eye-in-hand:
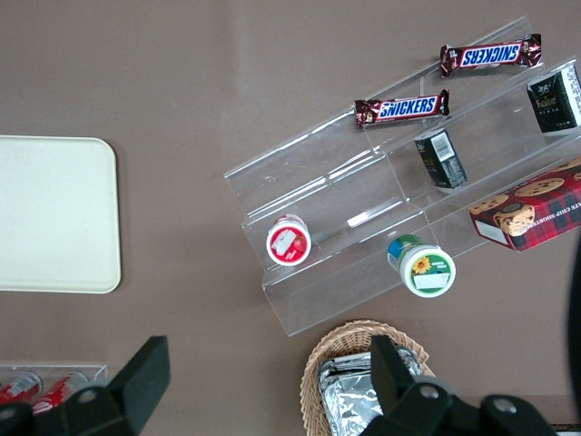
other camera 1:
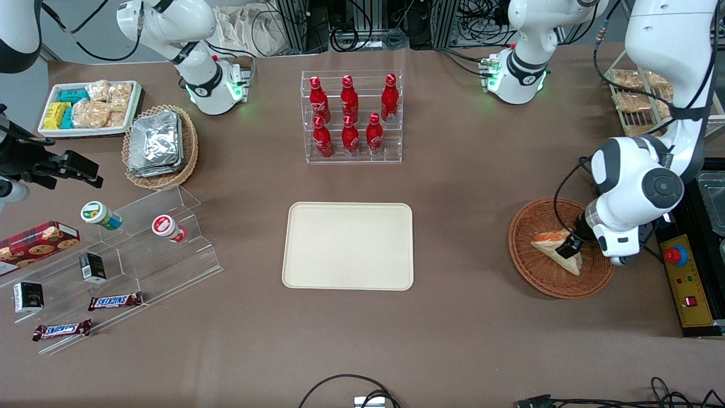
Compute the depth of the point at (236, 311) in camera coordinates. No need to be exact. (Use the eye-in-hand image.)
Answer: 611 mm
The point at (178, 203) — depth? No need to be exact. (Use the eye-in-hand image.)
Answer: 582 mm
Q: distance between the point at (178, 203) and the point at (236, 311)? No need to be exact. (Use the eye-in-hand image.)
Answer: 204 mm
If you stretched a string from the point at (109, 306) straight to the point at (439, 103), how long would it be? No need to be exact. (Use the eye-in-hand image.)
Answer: 616 mm
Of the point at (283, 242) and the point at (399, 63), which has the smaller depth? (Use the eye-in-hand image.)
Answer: The point at (283, 242)
